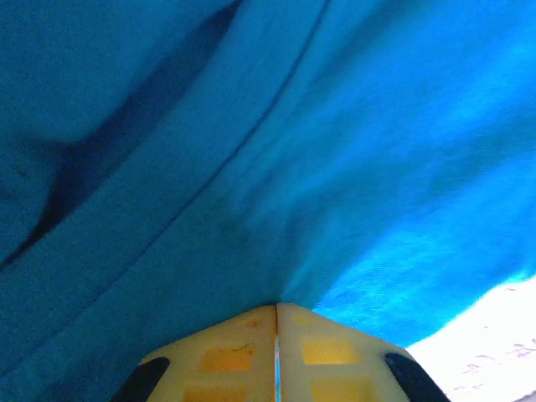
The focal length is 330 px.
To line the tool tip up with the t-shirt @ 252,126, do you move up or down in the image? Up
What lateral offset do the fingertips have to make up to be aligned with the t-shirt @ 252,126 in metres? Left 0.006 m
